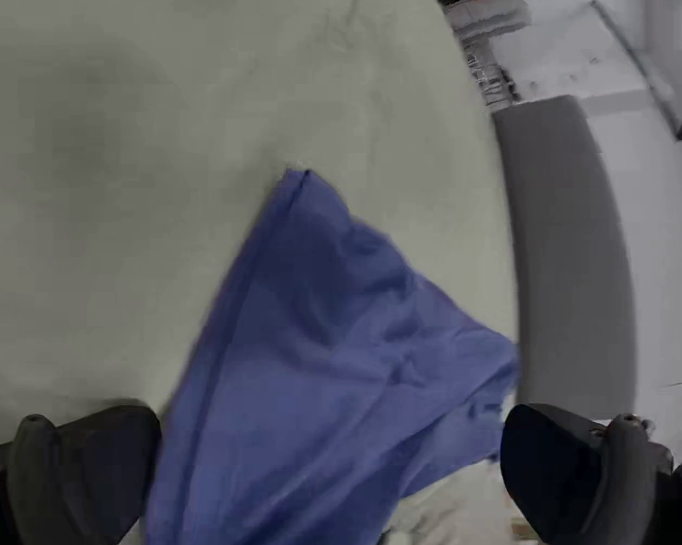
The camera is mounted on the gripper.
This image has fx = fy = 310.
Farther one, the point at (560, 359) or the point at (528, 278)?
The point at (528, 278)
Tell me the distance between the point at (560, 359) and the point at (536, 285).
296mm
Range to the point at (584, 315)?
888mm
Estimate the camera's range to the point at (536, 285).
1029mm
